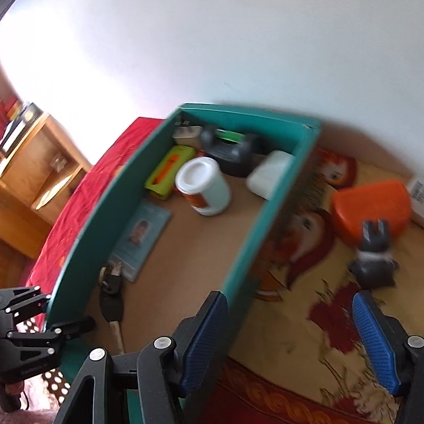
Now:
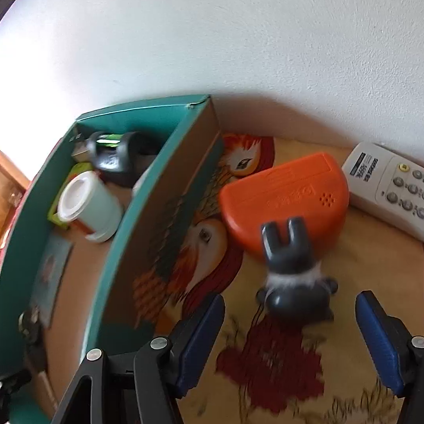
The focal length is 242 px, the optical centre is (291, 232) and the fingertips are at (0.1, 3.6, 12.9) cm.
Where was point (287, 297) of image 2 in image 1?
[372, 267]
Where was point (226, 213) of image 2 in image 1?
[337, 209]
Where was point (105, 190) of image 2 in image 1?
[221, 174]
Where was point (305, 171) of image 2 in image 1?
[387, 191]
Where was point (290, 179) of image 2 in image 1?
[379, 195]
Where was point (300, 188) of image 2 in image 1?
[385, 201]
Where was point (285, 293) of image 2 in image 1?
[372, 264]
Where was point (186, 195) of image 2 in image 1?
[296, 192]
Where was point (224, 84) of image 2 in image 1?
[330, 115]
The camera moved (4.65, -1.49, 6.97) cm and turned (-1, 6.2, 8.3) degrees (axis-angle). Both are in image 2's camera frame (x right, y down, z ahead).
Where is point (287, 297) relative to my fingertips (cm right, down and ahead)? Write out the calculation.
Match in image 1: (372, 267)
Lens distortion: too large to triangulate
Estimated depth ≈ 11.1 cm
Right of the camera = (x - centre x) × depth / focal length = (287 - 291) × 11.1 / 242 = -0.2 cm
Down from the camera = (y - centre y) × depth / focal length = (297 - 232) × 11.1 / 242 = 3.0 cm
From the fingertips = (right, down, depth) - fingertips = (-0.2, 3.0, 11.1) - (0.1, 3.6, 12.9) = (-0.3, -0.6, -1.8) cm
If I closed now, would that point be between the fingertips? maybe
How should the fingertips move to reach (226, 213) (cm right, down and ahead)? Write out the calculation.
Match in image 1: (337, 209)
Lens distortion: small
Without the rotation = (337, 209) rotated by (1, -6.2, -8.3) degrees = (306, 201)
Parallax in x = 306 - 226 = 80 px
Pixels from centre = 306 - 291 = 15 px
Depth = (focal length × move right - pixels from centre × move ahead) / parallax = (242 × 4.65 - 15 × 6.97) / 80 = (1125.3 - 104.55) / 80 = 1020.75 / 80 = 12.8 cm
Right of the camera = (x - centre x) × depth / focal length = (226 - 291) × 12.8 / 242 = -3.4 cm
Down from the camera = (y - centre y) × depth / focal length = (213 - 232) × 12.8 / 242 = -1.0 cm
From the fingertips = (right, down, depth) - fingertips = (-3.4, -1.0, 12.8) - (0.1, 3.6, 12.9) = (-3.5, -4.6, -0.1) cm
If I closed now, would that point be between the fingertips? no
